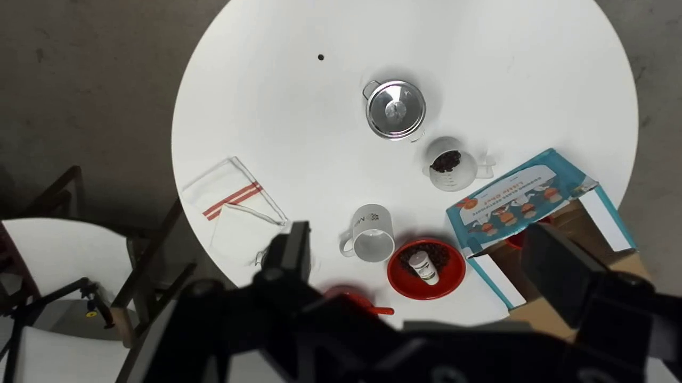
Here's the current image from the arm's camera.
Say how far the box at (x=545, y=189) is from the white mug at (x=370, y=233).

Straight line: 34.8 centimetres.

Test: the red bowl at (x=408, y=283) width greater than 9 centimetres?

Yep.

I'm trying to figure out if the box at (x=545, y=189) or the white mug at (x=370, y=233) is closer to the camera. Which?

I'd say the box.

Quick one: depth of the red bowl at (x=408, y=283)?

The red bowl at (x=408, y=283) sits about 88.8 centimetres away.

